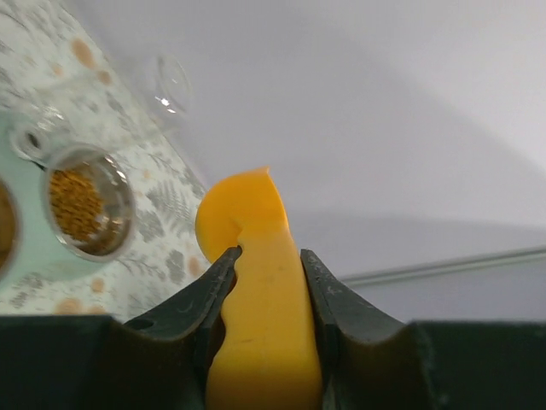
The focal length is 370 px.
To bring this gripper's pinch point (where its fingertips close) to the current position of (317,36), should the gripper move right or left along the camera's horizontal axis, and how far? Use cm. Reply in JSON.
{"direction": "right", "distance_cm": 6.9}

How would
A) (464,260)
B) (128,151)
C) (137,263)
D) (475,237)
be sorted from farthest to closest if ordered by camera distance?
1. (464,260)
2. (475,237)
3. (128,151)
4. (137,263)

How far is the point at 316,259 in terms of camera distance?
0.419 feet

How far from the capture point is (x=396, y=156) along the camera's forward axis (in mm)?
743

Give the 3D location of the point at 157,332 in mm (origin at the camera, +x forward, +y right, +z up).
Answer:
(68, -22, -24)

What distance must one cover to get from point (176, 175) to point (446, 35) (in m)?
0.508

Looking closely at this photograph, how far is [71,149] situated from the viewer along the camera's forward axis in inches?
15.19

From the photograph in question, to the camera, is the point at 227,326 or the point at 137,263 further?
the point at 137,263

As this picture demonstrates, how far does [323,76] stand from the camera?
606 millimetres

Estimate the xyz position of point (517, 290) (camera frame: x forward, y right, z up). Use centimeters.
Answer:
(95.3, 64.7, -22.7)

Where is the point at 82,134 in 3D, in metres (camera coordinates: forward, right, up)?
(0.485, -0.252, 0.093)

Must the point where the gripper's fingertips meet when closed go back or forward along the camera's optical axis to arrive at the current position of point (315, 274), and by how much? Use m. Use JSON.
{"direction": "back", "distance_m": 0.040}

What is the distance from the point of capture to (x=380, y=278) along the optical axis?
1.100 meters

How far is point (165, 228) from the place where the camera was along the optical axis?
624 millimetres

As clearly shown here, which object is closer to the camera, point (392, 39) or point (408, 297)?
point (392, 39)

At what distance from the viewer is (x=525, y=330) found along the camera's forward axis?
0.033 metres

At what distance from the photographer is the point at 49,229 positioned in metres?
0.345

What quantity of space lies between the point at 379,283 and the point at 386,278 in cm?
2.6

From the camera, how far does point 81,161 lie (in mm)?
413

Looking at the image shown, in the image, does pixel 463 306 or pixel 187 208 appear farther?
pixel 463 306

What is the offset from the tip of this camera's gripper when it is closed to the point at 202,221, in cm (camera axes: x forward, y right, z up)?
(3.6, -3.4, 1.2)

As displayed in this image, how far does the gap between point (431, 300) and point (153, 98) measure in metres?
0.979

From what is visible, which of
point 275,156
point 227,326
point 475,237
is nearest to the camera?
point 227,326

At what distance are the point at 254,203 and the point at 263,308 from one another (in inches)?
3.66

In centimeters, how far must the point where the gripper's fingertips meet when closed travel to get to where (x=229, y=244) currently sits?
3.5

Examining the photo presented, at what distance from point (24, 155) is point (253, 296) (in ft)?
1.095

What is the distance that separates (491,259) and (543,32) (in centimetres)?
66.2
